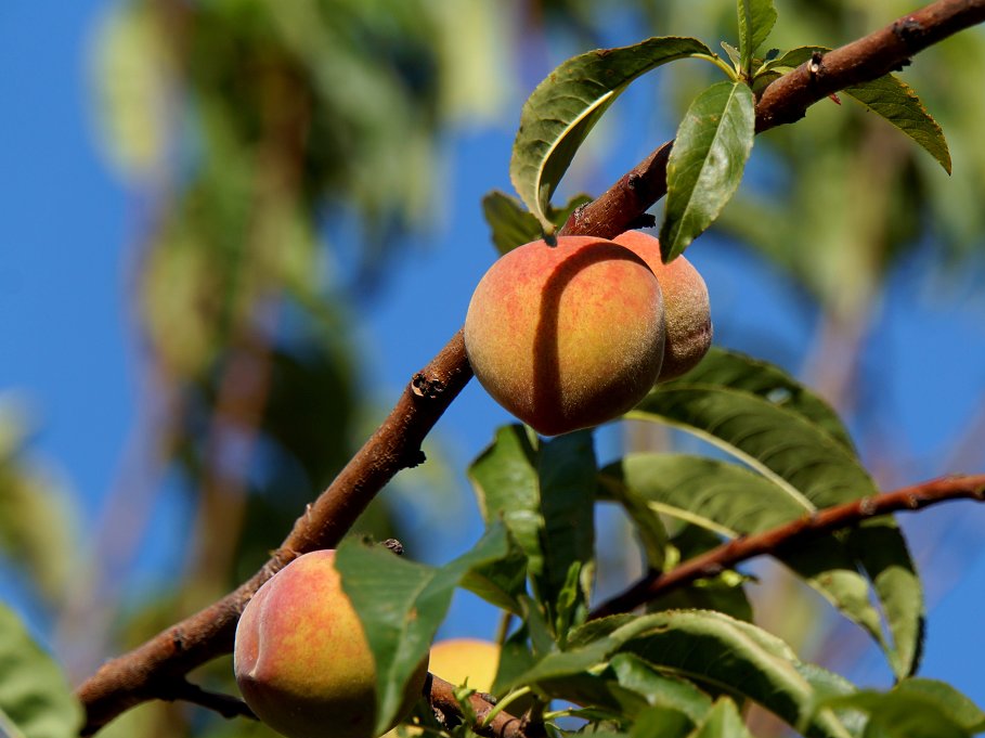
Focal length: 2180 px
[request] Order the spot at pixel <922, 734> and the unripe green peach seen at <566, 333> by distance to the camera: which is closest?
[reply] It looks like the spot at pixel <922, 734> is nearer.
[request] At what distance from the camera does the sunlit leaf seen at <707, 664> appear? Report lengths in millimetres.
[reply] I'd estimate 632 millimetres.
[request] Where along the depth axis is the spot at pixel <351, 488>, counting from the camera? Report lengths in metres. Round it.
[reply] About 0.69 metres from the camera.
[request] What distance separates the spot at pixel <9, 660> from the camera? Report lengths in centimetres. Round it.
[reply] Roughly 60 centimetres.
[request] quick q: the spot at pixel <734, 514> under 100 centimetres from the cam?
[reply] Yes.
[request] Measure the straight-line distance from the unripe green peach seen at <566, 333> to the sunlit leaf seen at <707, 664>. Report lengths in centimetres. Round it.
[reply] I'd say 11 centimetres.
